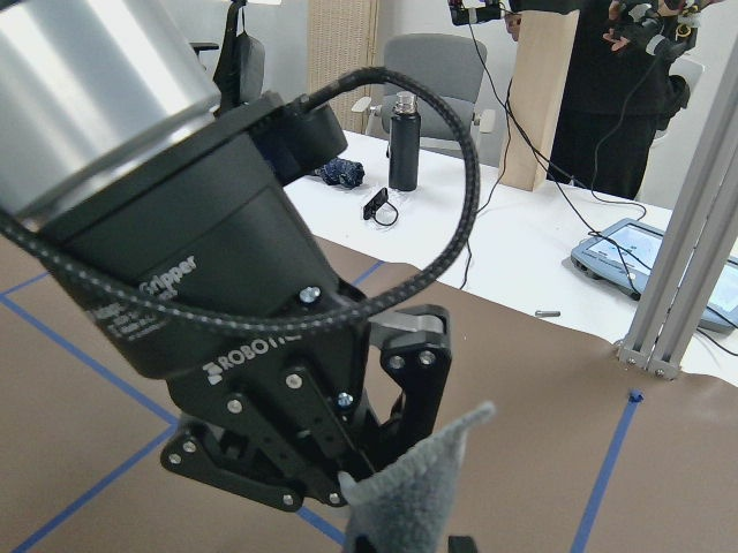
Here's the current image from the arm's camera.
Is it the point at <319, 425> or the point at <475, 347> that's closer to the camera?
The point at <319, 425>.
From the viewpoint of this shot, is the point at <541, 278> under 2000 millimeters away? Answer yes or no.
Yes.
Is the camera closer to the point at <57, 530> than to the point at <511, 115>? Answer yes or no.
Yes.
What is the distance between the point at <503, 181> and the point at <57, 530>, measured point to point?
1145 millimeters.
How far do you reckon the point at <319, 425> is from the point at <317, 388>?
17 millimeters.
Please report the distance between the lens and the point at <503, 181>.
1328 millimeters.
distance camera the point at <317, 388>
188 millimeters.
